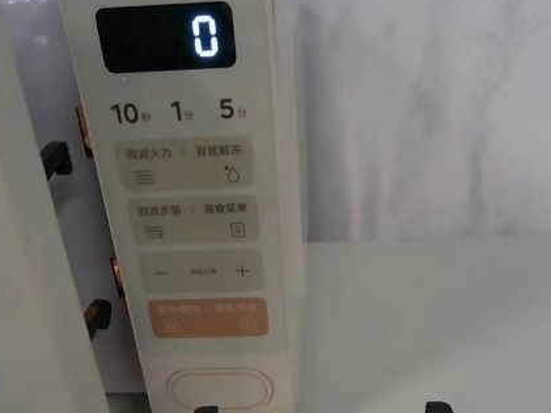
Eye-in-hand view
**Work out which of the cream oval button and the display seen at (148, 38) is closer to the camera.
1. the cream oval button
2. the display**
2. the display

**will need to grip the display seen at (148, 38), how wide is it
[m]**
0.023 meters

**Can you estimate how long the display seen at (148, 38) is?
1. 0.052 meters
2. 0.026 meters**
1. 0.052 meters

